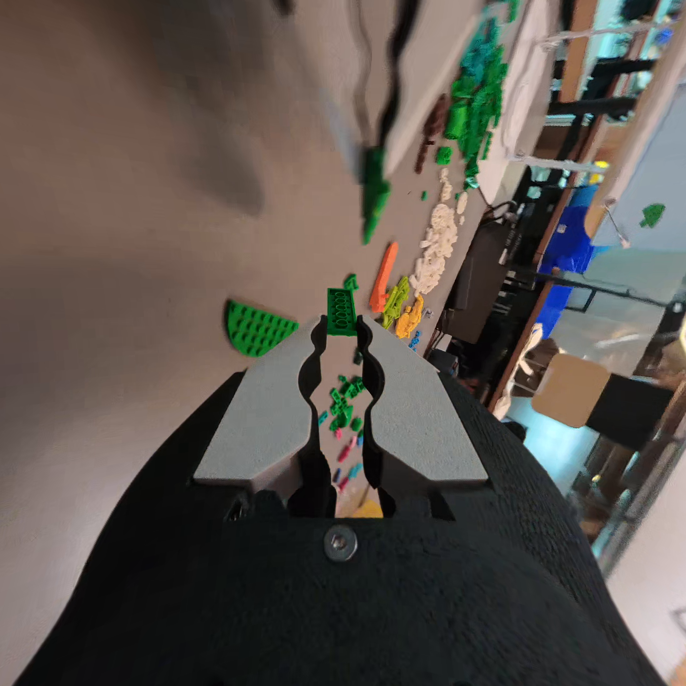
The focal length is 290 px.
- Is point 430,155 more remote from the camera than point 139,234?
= yes
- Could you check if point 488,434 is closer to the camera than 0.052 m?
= no
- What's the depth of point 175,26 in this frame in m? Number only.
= 0.107
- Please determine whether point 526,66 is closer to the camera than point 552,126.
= yes
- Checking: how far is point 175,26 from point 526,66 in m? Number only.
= 0.509
